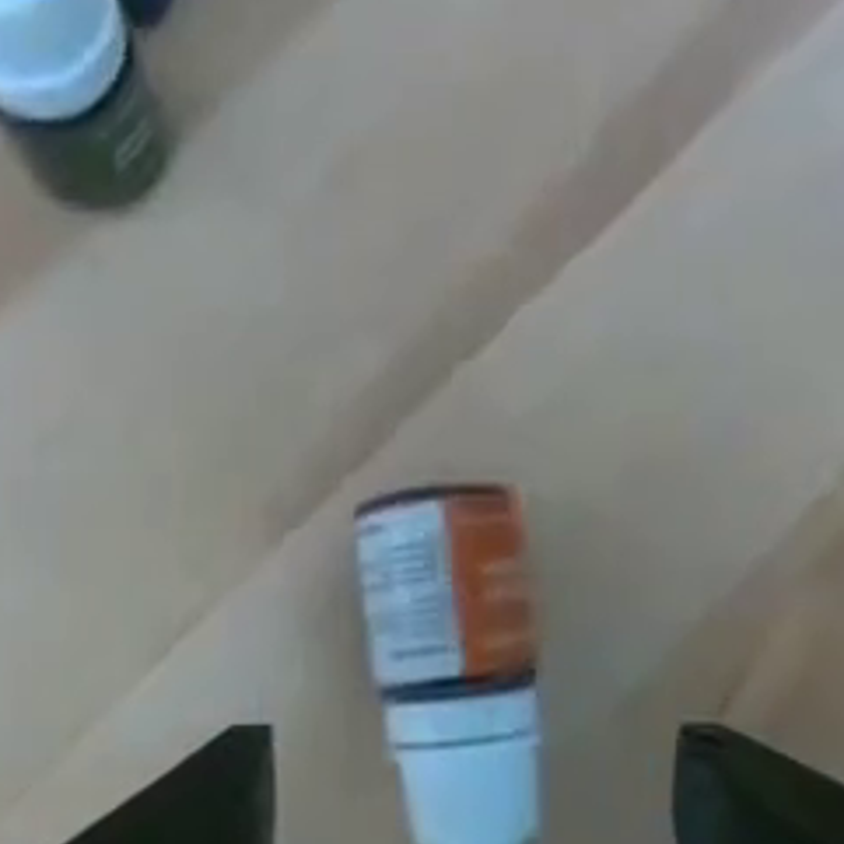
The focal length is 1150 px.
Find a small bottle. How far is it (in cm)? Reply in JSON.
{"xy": [439, 530], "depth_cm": 12.0}
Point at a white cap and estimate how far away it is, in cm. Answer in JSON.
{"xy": [33, 19], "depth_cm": 10.3}
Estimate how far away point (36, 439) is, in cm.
14.3
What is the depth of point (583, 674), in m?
0.142
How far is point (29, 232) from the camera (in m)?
0.145
